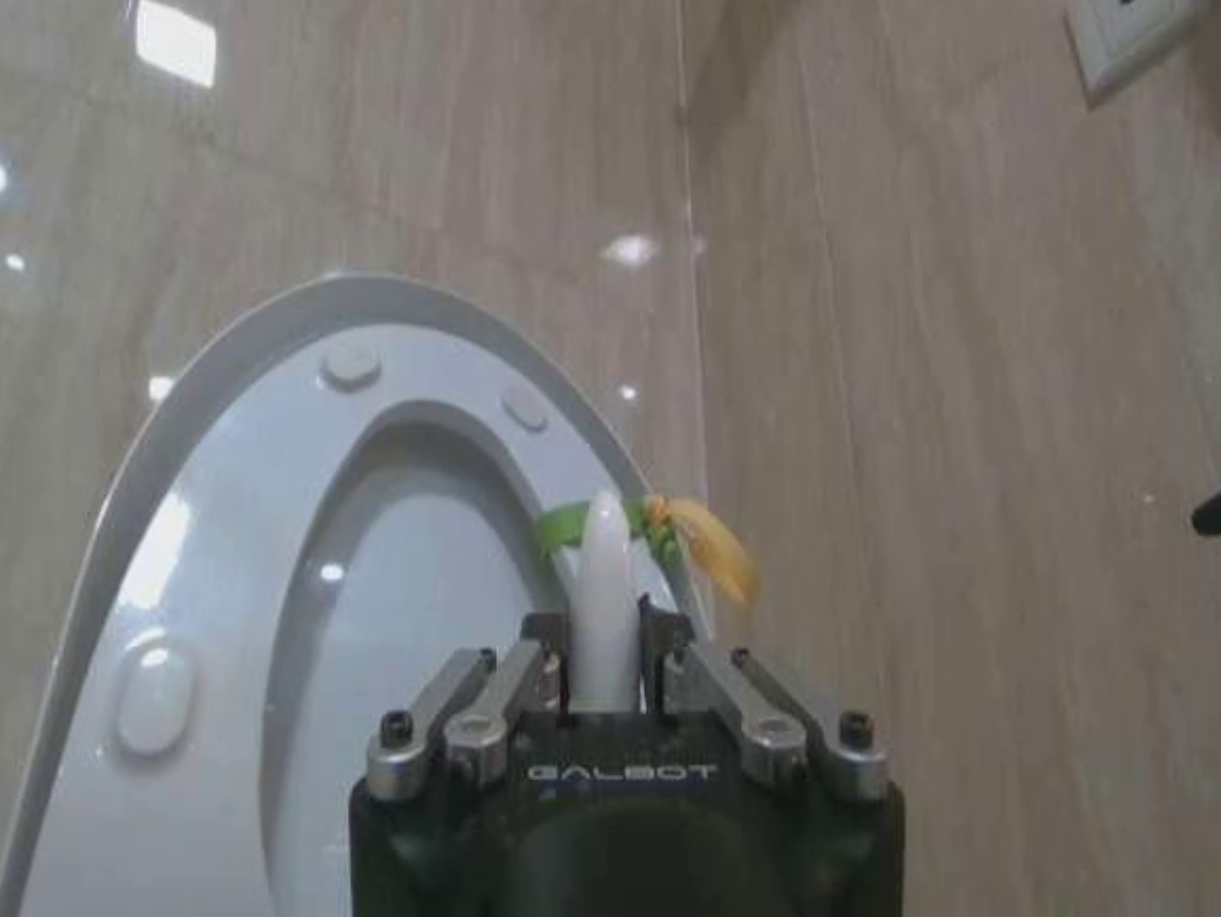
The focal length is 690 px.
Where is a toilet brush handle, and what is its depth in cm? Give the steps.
Position in the image: (598, 611)
Edges: (569, 602), (636, 602)
Size in pixels = 636 − 569 = 67 px
Real size ≈ 1.9 cm
Distance from the camera = focal length × real size / size in pixels = 690 × 1.9 / 67 = 19.6 cm
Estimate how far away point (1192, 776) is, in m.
0.47
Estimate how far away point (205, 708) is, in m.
0.33
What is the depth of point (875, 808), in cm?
11.5
